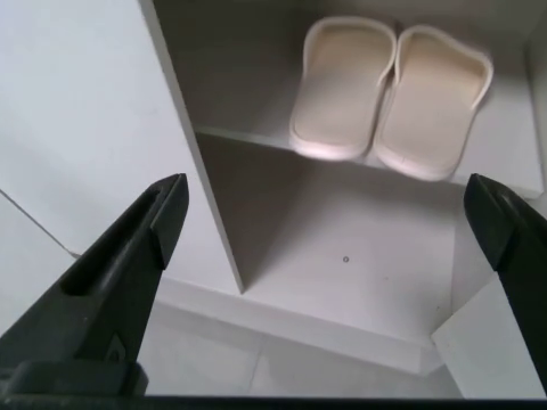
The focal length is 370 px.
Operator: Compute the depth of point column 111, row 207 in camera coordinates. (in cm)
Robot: 30 cm.
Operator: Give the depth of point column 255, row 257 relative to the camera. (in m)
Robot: 0.53 m.
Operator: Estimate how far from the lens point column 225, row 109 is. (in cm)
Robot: 40 cm.
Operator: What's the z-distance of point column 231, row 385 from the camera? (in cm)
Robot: 57 cm.
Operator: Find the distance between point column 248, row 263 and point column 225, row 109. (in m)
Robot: 0.22 m.
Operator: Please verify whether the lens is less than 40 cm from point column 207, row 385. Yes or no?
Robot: No.
